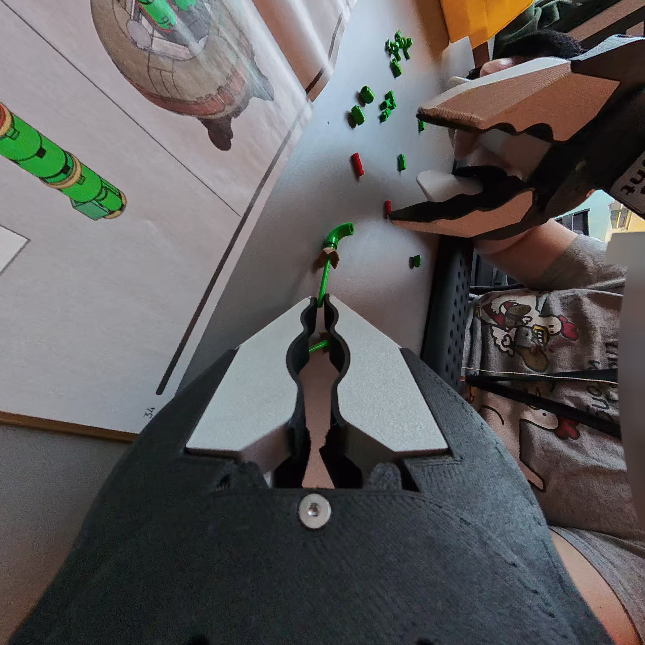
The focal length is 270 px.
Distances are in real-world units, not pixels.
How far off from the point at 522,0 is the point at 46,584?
66.3 cm

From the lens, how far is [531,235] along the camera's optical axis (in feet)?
1.357

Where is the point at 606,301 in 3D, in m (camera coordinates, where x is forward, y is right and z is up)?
(0.353, 0.371, 0.027)

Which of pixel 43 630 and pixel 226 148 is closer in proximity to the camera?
pixel 43 630

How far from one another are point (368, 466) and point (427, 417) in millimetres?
20

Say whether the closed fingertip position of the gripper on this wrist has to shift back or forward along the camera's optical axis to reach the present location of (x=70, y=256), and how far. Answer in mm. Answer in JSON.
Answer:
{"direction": "back", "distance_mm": 73}

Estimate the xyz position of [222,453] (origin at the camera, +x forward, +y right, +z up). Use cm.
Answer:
(6.4, -2.4, -3.1)

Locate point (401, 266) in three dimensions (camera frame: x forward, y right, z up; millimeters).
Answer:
(264, 77, 55)

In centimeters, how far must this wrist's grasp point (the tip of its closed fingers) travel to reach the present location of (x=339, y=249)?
5.0

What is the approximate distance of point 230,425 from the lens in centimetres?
7.0

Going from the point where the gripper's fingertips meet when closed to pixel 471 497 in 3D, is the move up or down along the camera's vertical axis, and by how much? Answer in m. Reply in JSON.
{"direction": "down", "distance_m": 0.050}

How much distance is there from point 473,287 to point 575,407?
5.405 ft

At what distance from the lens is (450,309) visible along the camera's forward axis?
31.6cm

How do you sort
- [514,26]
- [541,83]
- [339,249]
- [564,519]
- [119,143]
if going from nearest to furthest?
[119,143] → [541,83] → [339,249] → [564,519] → [514,26]

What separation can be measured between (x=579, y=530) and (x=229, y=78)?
0.503 meters

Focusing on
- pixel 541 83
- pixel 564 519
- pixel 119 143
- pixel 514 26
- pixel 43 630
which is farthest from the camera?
pixel 514 26

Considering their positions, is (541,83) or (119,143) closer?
(119,143)

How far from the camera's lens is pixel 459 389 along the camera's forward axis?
33.4cm

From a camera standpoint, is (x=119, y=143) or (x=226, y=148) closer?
(x=119, y=143)

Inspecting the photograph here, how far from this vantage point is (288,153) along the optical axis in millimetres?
147

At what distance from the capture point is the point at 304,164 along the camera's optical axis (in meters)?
0.160

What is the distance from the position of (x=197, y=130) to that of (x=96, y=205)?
0.052 metres

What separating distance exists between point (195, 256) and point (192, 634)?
10.4cm

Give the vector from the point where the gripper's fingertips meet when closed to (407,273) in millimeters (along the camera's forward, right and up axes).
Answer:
(121, 87, 35)

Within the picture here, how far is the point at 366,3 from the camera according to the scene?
0.724 feet

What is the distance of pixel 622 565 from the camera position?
25.8 cm

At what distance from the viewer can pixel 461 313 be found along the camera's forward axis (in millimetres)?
353
